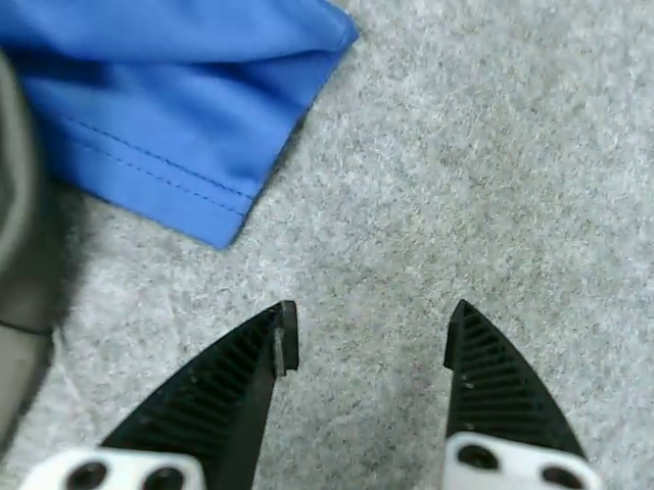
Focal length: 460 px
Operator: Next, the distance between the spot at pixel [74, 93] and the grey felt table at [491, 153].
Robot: 128mm.
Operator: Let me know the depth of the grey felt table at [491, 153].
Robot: 153mm.
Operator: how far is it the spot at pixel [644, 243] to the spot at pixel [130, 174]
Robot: 177mm.
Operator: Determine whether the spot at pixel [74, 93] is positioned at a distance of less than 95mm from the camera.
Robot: No.
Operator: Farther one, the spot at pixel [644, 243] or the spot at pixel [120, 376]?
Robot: The spot at pixel [644, 243].
